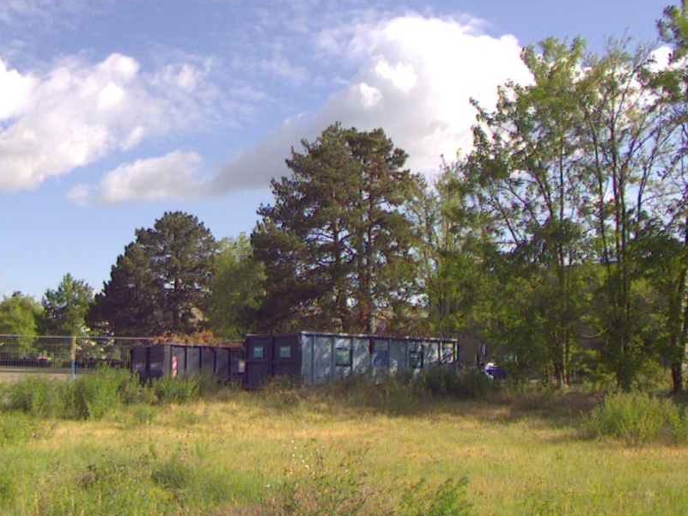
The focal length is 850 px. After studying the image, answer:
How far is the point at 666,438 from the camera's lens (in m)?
14.8

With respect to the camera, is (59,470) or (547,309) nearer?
(59,470)

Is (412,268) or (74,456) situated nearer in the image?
(74,456)

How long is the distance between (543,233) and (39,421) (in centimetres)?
1441

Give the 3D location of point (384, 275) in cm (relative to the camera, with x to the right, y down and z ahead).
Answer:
(257, 119, 5984)

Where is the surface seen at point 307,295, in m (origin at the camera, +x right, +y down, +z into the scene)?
(-2.64, 2.55, 60.40)

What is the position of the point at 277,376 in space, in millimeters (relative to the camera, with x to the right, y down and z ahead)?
(-1639, 2807, 20846)

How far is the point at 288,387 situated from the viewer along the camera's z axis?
67.2 ft

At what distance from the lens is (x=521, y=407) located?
19.4 meters

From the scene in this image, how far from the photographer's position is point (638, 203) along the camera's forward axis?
2615 cm

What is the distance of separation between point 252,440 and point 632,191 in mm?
17296

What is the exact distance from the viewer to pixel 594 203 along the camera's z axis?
23.2 meters

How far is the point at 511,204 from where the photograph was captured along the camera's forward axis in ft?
93.5

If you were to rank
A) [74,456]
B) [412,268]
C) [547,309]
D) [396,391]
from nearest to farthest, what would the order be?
[74,456], [396,391], [547,309], [412,268]

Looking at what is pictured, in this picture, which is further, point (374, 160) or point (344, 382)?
point (374, 160)

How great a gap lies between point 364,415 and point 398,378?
7.09 metres

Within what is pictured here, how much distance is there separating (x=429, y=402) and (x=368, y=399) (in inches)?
58.1

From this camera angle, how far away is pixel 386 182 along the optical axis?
67086 millimetres

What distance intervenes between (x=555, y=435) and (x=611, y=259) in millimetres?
8616

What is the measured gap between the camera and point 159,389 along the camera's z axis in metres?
18.1

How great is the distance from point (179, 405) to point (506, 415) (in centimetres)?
638

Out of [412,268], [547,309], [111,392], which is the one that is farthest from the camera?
[412,268]

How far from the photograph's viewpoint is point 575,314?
88.9 ft
